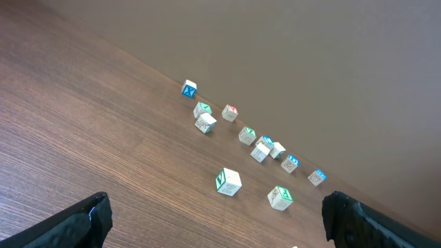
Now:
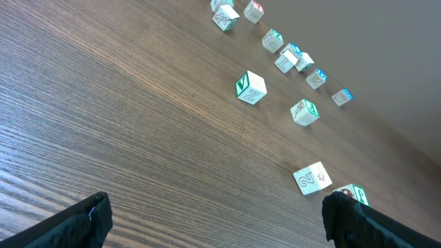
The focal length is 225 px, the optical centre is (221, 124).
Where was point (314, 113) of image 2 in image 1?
[288, 198]
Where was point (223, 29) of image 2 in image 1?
[204, 131]
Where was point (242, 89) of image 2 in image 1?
[220, 184]
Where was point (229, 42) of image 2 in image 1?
[210, 142]
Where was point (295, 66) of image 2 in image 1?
[269, 154]
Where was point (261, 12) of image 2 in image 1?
[235, 113]
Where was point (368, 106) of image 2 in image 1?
[346, 182]
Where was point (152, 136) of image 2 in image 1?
[142, 236]
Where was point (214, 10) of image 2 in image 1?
[196, 117]
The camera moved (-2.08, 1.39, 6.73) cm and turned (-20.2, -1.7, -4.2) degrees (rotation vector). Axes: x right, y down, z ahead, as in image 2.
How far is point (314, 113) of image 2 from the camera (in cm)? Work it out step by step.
Same point in image 1: (288, 198)
Lens distortion: small
Without the rotation = (288, 198) rotated by (20.2, 1.7, 4.2) degrees = (289, 121)
Shift in x = 289 − 314 = -25 px
Pixels from centre = 289 − 221 = 68 px
Depth = (focal length × move right − pixels from centre × move ahead) ÷ shift = (225 × (-2.08) − 68 × 6.73) ÷ (-25) = (-468 − 457.64) ÷ (-25) = -925.64 ÷ (-25) = 37.0 cm
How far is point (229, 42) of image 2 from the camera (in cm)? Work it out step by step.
Same point in image 1: (210, 142)
Lens distortion: small
Without the rotation = (210, 142) rotated by (20.2, 1.7, 4.2) degrees = (218, 61)
Shift in y = 61 − 42 = 19 px
Pixels from centre = 61 − 124 = -63 px
Depth = (focal length × move down − pixels from centre × move ahead) ÷ shift = (225 × 1.39 − (-63) × 6.73) ÷ 19 = (312.75 − (-423.99)) ÷ 19 = 736.74 ÷ 19 = 38.8 cm
